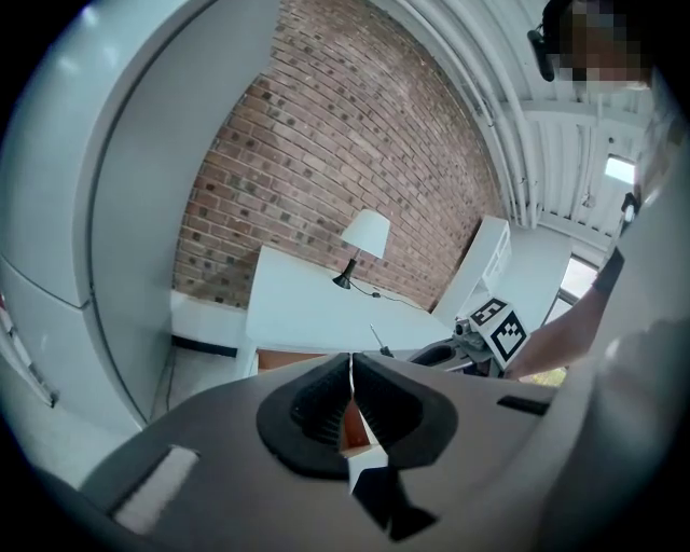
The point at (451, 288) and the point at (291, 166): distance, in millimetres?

1798 mm.

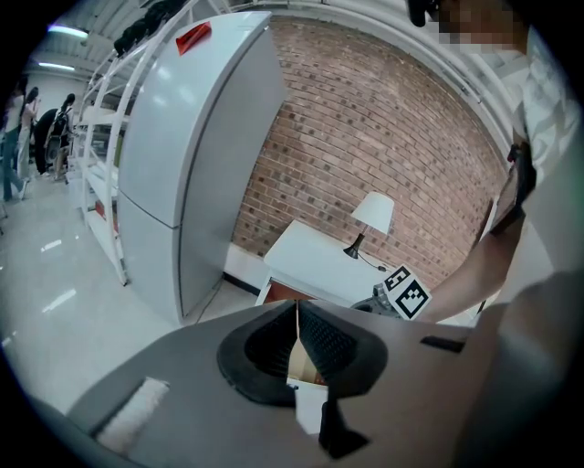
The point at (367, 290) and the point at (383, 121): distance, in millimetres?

1068 mm.

